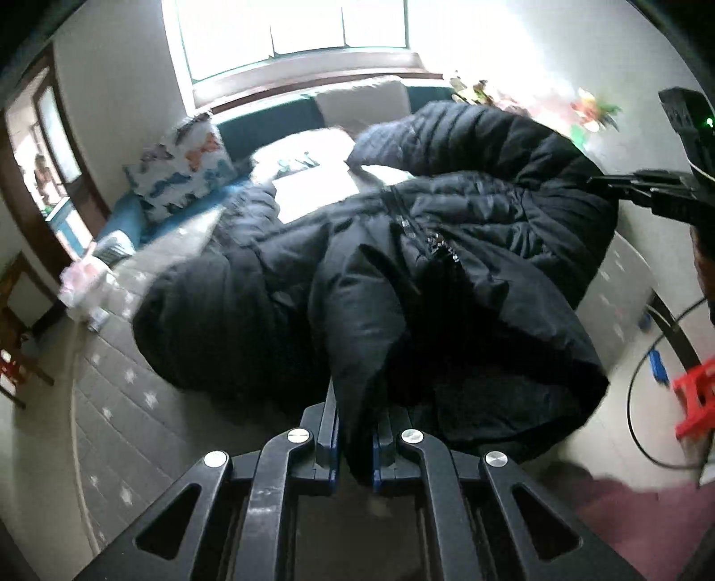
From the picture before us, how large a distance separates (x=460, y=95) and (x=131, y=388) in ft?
8.95

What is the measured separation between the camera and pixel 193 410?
11.64 inches

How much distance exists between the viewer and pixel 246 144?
146.7 cm

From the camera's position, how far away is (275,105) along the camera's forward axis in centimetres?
139.0

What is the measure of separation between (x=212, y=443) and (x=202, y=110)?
192.1cm

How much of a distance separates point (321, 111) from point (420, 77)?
1207 mm

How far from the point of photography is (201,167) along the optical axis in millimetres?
1366

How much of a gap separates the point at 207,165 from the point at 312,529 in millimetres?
1874

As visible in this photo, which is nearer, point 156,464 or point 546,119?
point 156,464

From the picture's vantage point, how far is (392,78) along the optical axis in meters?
1.58

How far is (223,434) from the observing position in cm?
27.8

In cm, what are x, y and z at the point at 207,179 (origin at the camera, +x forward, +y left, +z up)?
(142.6, 98.5, 82.9)

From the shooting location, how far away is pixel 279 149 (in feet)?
4.55

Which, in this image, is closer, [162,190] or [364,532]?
[364,532]

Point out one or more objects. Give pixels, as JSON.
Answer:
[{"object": "red stool", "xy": [697, 398]}]

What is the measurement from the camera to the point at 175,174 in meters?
1.29

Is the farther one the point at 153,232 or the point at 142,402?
the point at 153,232

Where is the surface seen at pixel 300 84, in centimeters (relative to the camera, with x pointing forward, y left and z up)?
(156.6, 46.0, 173.5)
